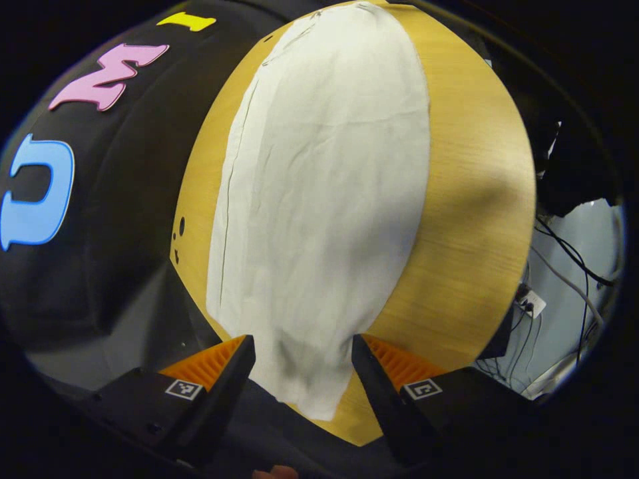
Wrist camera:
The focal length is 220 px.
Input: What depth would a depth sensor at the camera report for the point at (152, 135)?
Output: Roughly 35.4 centimetres from the viewpoint.
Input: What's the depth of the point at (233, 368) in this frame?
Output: 8.3 centimetres or so.
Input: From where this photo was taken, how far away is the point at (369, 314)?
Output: Somewhere near 12.5 centimetres.
